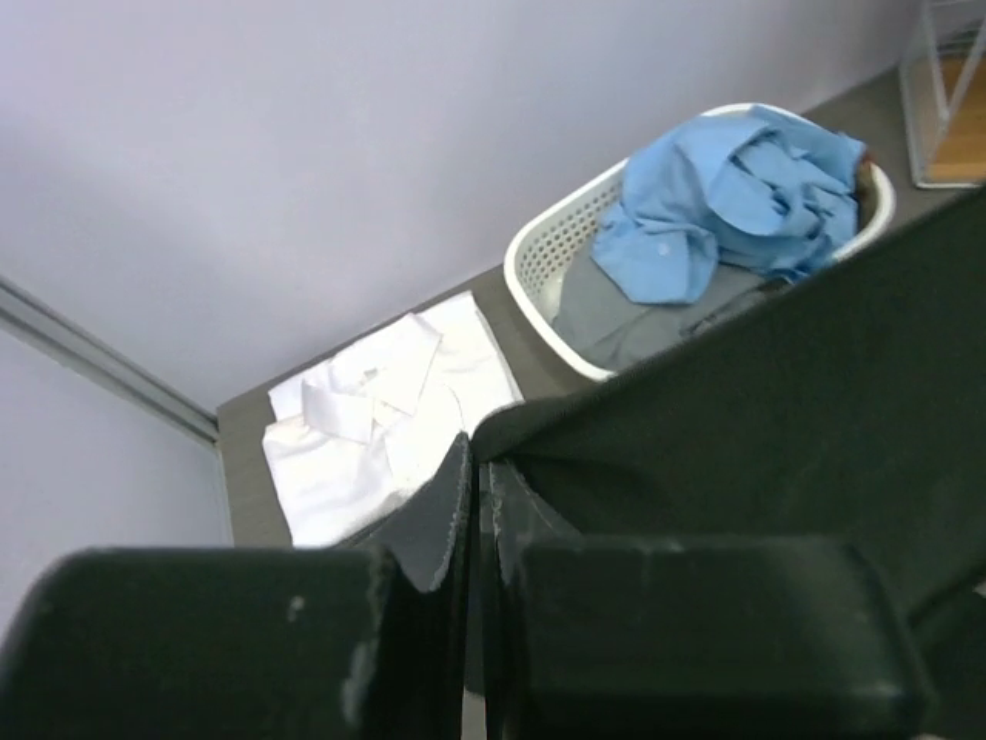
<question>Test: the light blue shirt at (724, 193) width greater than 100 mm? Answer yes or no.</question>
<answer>Yes.</answer>
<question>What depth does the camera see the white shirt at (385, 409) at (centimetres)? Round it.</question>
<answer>~66 cm.</answer>
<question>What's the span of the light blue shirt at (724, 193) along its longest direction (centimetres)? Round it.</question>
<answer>~25 cm.</answer>
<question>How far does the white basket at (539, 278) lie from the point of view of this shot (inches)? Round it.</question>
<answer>~27 in.</answer>
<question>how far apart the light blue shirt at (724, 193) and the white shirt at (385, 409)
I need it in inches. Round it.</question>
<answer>~15 in.</answer>
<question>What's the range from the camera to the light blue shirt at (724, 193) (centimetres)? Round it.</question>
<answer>~50 cm.</answer>
